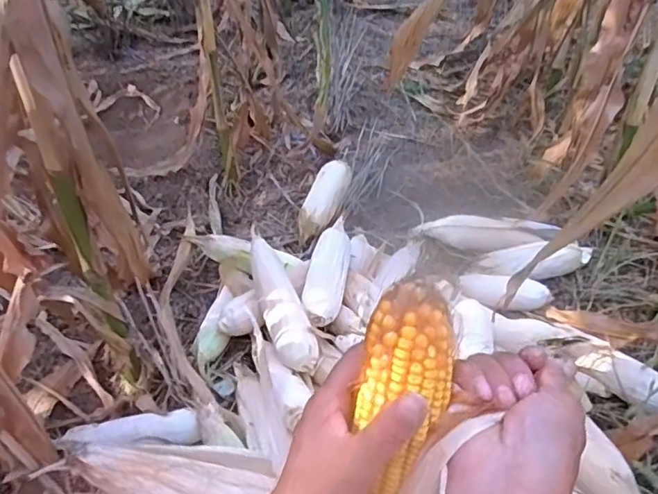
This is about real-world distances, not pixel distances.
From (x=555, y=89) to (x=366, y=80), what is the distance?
518mm

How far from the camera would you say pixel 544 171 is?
3.803ft

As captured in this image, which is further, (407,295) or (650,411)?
(650,411)

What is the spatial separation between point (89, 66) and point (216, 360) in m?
1.128

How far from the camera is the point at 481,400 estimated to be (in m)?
0.325

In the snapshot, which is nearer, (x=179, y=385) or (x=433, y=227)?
(x=179, y=385)

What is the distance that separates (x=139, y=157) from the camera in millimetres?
1385

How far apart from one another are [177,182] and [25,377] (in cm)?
55.2

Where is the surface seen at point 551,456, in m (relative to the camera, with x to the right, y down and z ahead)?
(0.116, 0.109, 0.289)

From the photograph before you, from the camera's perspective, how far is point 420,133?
1453 millimetres

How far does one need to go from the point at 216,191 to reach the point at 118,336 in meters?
0.531

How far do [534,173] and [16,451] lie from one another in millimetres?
1106

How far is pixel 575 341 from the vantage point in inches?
32.95

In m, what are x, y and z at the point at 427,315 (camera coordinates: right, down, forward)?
(0.054, 0.038, 0.306)

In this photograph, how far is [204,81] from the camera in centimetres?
114.4

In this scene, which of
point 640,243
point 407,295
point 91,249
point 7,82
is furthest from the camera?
point 640,243

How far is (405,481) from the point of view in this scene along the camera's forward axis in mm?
326

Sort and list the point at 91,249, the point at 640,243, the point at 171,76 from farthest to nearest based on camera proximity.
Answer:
the point at 171,76 → the point at 640,243 → the point at 91,249

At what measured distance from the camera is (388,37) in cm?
185.6

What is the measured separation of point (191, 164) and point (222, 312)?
0.539m

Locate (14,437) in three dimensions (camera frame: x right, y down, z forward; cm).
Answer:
(-24.8, 15.0, 43.8)

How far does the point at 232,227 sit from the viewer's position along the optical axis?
1.182m

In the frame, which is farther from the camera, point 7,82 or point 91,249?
point 91,249
